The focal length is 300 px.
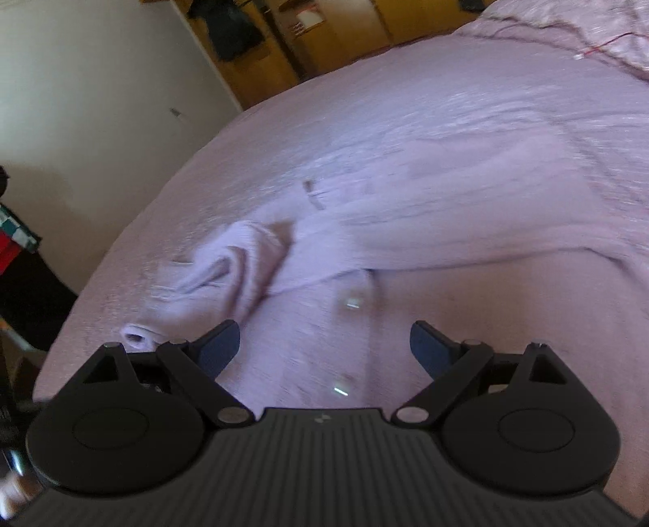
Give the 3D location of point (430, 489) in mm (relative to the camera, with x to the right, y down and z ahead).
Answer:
(17, 38, 35)

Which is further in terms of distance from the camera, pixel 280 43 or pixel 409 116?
pixel 280 43

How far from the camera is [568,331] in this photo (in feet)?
0.444

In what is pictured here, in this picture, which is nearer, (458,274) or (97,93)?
(458,274)

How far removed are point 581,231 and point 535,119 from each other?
216 mm

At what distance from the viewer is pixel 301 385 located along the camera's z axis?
0.197 metres

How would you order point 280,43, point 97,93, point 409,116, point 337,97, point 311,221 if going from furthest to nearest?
point 280,43 → point 97,93 → point 337,97 → point 409,116 → point 311,221

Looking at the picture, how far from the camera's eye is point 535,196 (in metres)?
0.220

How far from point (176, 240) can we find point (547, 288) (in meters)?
0.531

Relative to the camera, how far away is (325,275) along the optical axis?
26.6cm

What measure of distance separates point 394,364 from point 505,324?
0.251 feet

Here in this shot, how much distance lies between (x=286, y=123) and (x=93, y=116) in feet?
5.862

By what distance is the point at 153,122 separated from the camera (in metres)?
2.031

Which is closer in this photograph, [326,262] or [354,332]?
[354,332]

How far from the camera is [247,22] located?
91.21 inches

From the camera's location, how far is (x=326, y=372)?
0.645 ft

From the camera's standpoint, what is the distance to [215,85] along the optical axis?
2.861 metres

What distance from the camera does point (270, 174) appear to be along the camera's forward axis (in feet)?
1.668

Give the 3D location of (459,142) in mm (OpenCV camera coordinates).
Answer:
(168, -135, 333)

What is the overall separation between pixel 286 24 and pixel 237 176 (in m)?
2.801

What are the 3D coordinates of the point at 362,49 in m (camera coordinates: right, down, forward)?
(0.336, -1.776, 2.229)

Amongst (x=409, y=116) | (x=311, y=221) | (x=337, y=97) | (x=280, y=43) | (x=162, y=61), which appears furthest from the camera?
(x=280, y=43)

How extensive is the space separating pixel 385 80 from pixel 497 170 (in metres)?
0.578
